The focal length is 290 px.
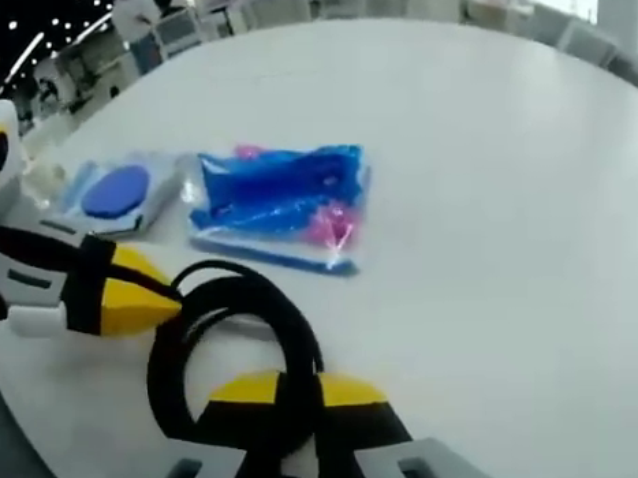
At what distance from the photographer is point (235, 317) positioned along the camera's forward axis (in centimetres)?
16.2

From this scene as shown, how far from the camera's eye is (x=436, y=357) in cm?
13.0

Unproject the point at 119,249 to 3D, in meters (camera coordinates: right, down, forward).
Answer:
(-0.114, 0.005, 0.138)

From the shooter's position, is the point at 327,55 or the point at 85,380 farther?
the point at 327,55

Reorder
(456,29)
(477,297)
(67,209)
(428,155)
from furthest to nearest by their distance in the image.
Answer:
1. (456,29)
2. (67,209)
3. (428,155)
4. (477,297)

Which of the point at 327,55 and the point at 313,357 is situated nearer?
the point at 313,357

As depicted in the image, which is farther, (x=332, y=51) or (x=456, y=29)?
(x=456, y=29)

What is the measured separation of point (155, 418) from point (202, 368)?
0.139 ft

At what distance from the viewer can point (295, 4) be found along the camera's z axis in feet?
5.54

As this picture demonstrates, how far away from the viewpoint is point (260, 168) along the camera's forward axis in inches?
7.67

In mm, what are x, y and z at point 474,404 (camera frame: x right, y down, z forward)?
(78, 79, 109)

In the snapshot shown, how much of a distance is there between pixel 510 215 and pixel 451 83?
253mm

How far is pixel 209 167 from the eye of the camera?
0.20 metres

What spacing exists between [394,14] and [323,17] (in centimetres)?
84.2

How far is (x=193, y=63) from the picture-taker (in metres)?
0.68

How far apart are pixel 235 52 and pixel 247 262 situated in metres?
0.71

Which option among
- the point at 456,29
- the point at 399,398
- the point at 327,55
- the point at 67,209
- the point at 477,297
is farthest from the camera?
the point at 456,29

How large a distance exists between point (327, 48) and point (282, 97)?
26.7 cm

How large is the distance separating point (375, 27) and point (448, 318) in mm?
793

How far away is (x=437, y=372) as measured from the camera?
0.12m

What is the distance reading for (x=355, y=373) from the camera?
13.1 centimetres

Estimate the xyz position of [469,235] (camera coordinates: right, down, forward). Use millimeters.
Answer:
(99, -3, 173)

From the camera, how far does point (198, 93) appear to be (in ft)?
1.47
